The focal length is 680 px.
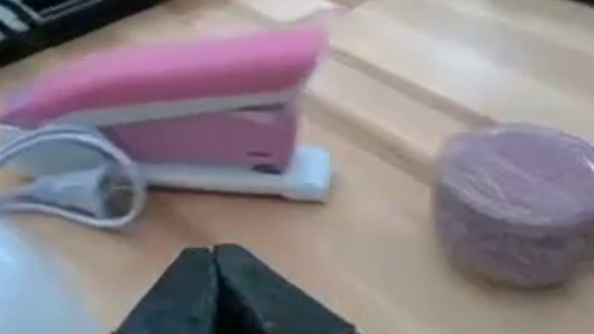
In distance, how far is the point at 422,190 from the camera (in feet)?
1.037

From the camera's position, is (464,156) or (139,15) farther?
(139,15)

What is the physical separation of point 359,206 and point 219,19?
0.685 feet

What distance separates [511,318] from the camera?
25.5 centimetres

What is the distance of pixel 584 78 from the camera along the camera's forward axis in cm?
38.6

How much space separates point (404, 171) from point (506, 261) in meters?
0.078

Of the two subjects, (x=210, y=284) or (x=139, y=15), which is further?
(x=139, y=15)

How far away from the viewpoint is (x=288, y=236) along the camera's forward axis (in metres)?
0.294

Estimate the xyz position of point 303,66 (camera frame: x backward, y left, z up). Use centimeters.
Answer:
(-26.9, -0.1, 3.9)

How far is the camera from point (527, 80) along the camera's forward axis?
1.266ft

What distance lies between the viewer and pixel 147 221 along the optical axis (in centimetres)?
30.3

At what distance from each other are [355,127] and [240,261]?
0.861 ft

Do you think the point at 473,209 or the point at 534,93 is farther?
the point at 534,93

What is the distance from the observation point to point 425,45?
1.375 feet

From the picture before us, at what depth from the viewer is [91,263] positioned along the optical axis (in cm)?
28.2

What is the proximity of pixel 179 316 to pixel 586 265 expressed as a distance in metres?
0.229

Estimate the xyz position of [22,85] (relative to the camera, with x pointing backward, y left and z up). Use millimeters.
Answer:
(-407, 171, 52)

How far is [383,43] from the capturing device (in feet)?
1.391

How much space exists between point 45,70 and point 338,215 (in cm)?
22.7

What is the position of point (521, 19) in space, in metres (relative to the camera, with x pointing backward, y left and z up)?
(-0.440, -0.129, 0.087)

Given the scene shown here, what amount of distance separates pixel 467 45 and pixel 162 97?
209 mm

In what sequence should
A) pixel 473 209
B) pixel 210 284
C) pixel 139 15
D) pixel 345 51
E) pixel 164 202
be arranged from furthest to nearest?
pixel 139 15
pixel 345 51
pixel 164 202
pixel 473 209
pixel 210 284

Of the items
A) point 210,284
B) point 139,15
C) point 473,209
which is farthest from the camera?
point 139,15
